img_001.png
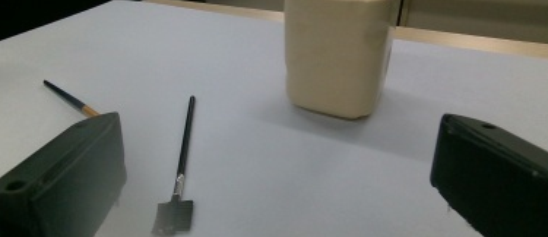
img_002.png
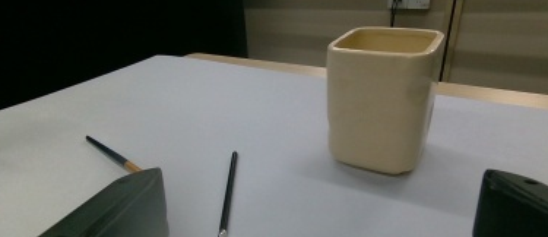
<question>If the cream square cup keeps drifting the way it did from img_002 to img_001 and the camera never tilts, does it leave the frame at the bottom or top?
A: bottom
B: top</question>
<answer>B</answer>
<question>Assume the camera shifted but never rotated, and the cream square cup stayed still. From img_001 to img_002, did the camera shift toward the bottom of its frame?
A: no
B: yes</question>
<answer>A</answer>
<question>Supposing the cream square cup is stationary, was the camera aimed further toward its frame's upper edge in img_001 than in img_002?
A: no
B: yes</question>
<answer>A</answer>
